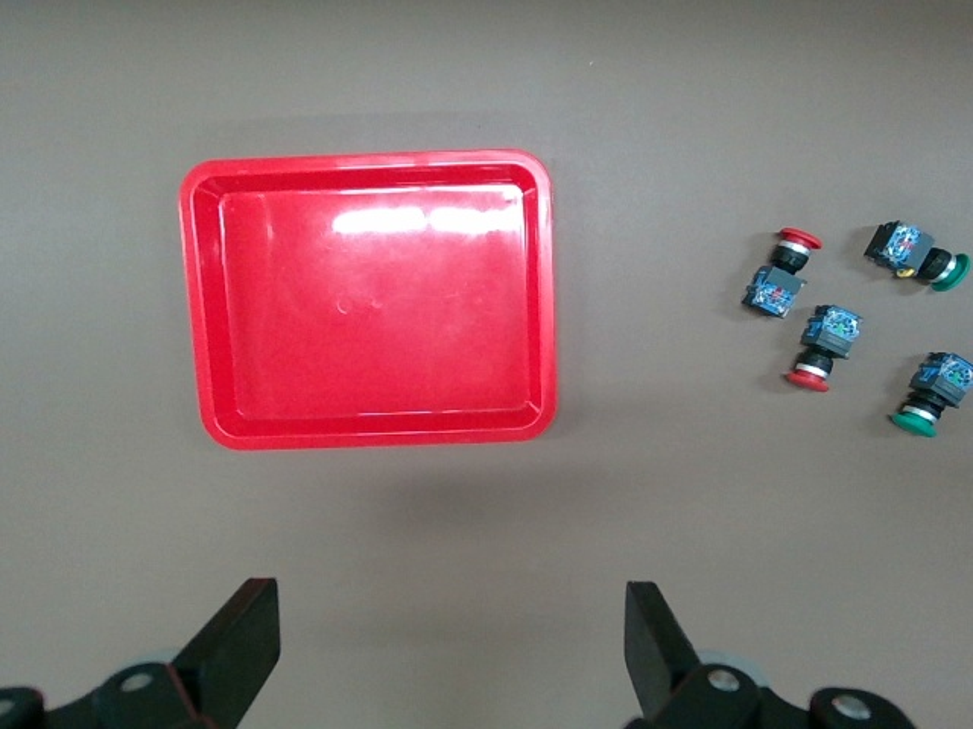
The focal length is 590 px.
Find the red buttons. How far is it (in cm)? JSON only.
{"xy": [782, 274], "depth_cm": 53.3}
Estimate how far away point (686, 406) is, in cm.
57.9
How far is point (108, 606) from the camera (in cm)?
60.3
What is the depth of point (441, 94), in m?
0.535
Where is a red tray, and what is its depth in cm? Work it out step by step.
Location: (365, 296)
Edges: (189, 307), (554, 293)
Apparent size = sqrt((554 - 189)^2 + (307 - 293)^2) = 365 px
Actual size ≈ 33.1 cm
Depth = focal length * actual size / apparent size = 590 * 33.1 / 365 = 53.5 cm
